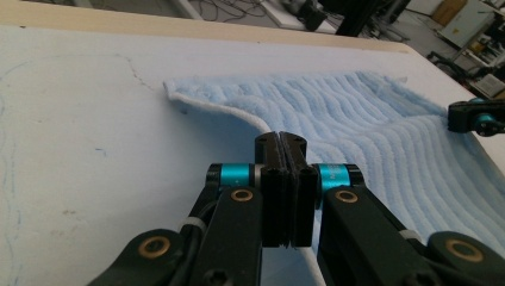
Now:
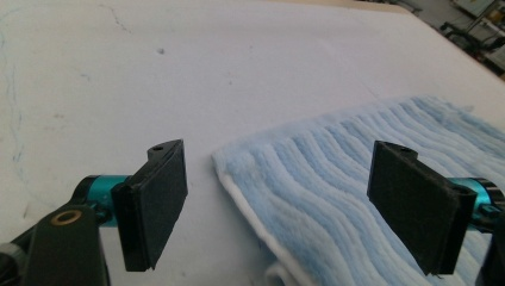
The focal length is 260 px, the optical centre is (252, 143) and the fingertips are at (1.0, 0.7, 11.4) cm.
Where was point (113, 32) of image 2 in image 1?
[130, 89]
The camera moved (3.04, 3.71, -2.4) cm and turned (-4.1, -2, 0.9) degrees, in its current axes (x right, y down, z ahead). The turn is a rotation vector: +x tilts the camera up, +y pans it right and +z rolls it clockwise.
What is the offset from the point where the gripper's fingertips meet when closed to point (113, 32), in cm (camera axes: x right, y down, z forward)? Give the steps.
Same point in image 1: (130, 89)
Lens distortion: small
Corrected for the turn = (130, 89) rotated by (4.1, 2, -0.9) degrees = (138, 72)
Disparity in y = 72 - 32 = 40 px
Pixels from centre = 72 - 143 = -71 px
Depth = (focal length · move down - pixels from centre · move ahead) / disparity = (260 · 3.71 - (-71) · (-2.4)) / 40 = (964.6 - 170.4) / 40 = 794.2 / 40 = 19.9 cm
Right of the camera ≈ -10.8 cm
Down from the camera ≈ -8.6 cm
Offset = (right, down, depth) - fingertips = (-10.8, -8.6, 19.9) - (1.0, 0.7, 11.4) = (-11.8, -9.3, 8.5) cm
Is that point where the fingertips would close? no
